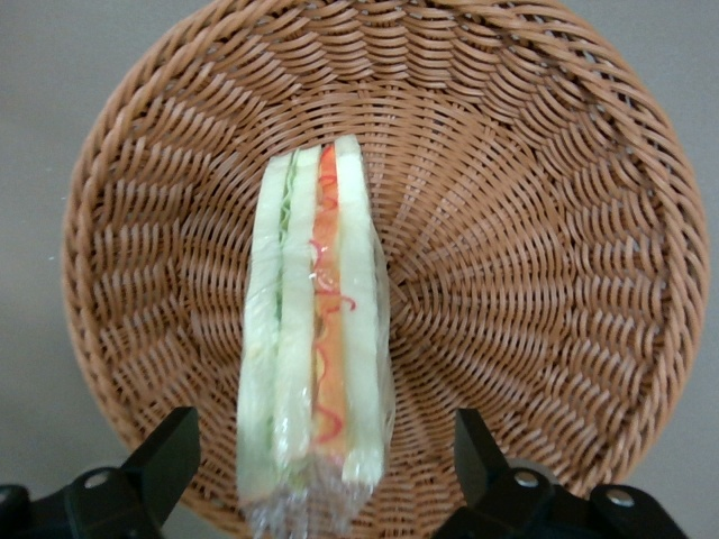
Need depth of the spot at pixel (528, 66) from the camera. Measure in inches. 7.1 inches from the camera.
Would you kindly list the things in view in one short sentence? There is a wrapped sandwich, a round wicker basket, a grey surface and two black gripper fingers.
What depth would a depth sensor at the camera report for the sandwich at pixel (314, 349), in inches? The sandwich at pixel (314, 349) sits about 6.0 inches away.
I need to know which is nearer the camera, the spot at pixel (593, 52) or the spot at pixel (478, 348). the spot at pixel (593, 52)
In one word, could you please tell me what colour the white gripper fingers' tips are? Black
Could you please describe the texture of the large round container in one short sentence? It has a woven, wicker-like texture with strands radiating out from the centre.
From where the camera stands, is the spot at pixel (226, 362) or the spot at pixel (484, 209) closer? The spot at pixel (484, 209).
